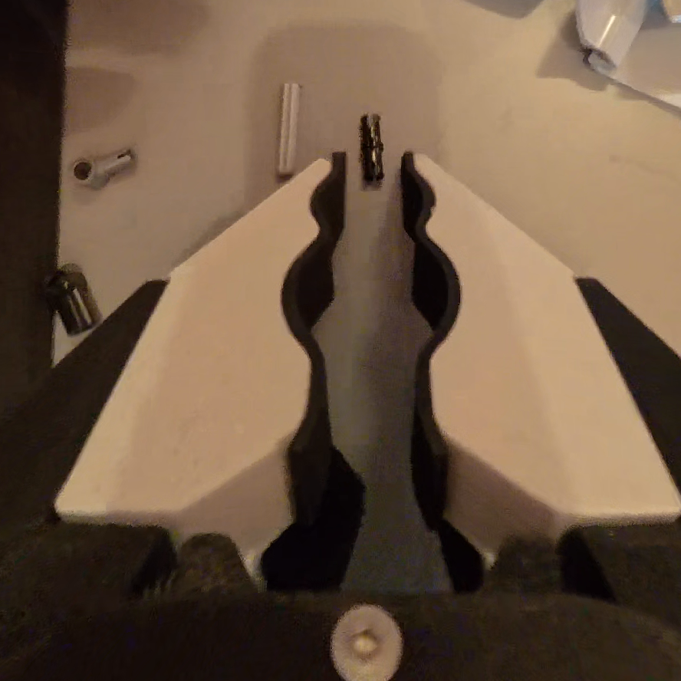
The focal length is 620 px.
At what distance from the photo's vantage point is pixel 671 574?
0.204ft

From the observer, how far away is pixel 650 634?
5.5 cm

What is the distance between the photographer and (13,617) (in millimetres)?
62

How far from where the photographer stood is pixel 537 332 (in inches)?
3.33

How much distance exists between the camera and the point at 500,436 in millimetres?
74

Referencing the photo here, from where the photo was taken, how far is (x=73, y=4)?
0.528 ft

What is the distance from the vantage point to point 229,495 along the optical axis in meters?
0.070
